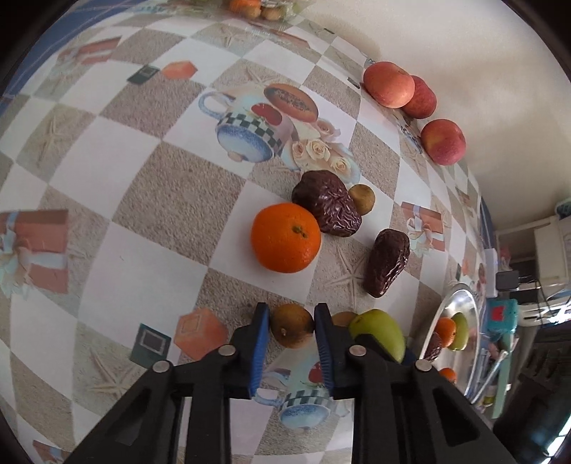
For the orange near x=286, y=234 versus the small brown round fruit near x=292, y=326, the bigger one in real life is the orange.
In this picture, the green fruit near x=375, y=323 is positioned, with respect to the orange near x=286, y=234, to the right.
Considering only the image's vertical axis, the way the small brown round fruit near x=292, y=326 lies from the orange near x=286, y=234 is down.
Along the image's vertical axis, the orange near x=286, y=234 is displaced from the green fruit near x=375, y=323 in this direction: up.
